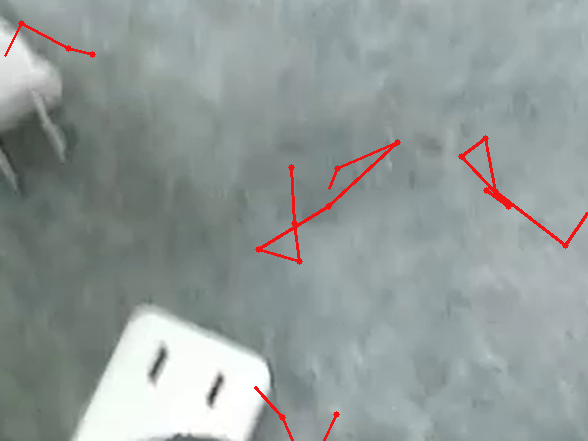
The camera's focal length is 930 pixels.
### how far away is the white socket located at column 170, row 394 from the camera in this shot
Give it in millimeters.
roughly 199 mm

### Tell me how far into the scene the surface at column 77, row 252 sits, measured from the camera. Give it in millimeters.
roughly 213 mm

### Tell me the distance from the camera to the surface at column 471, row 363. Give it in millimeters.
roughly 203 mm

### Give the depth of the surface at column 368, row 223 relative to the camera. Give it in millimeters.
roughly 215 mm

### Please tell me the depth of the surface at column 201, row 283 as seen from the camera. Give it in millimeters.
roughly 211 mm

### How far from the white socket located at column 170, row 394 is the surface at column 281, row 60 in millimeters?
roughly 85 mm

